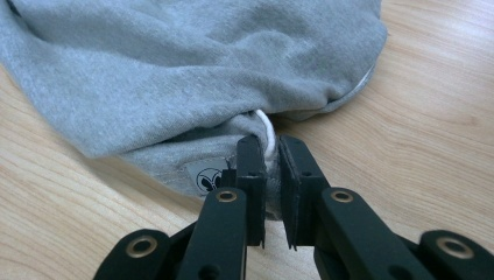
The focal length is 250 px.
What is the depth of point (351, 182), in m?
0.151
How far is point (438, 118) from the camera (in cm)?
17.5
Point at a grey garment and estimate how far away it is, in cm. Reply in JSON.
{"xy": [294, 56], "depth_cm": 14.2}
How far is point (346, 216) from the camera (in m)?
0.061
